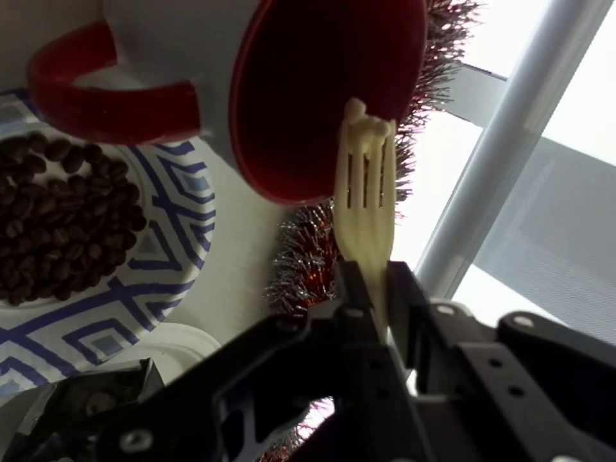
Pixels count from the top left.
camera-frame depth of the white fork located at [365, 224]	167 millimeters
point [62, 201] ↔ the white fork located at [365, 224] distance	145 millimeters
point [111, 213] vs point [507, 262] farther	point [507, 262]
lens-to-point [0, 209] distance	198 millimeters
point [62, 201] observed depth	217 millimeters
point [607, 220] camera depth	382 millimeters
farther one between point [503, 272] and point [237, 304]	point [503, 272]
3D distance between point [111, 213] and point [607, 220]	367 millimeters
